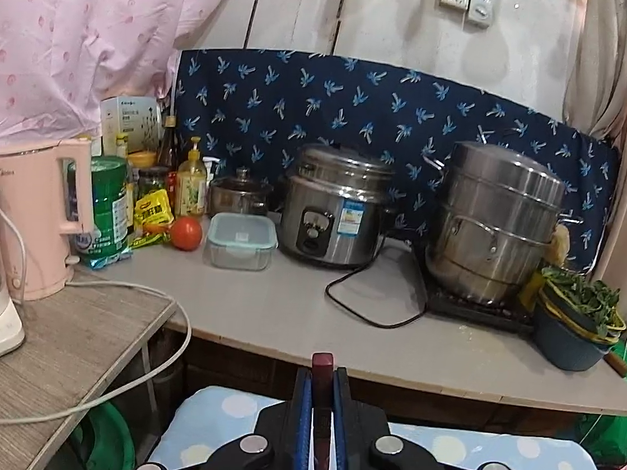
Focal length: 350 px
1. On which side should I place a label so it sits over the pink kettle, left or right?
Options: left | right
left
2. With sorted(objs, key=lambda o: -o.x), would the pink kettle appear before or after a detection at the image's centre column?
Options: before | after
after
3. To bring the camera into contact with one of the pink kettle or the rice cooker, which needs more travel?
Options: the pink kettle | the rice cooker
the rice cooker
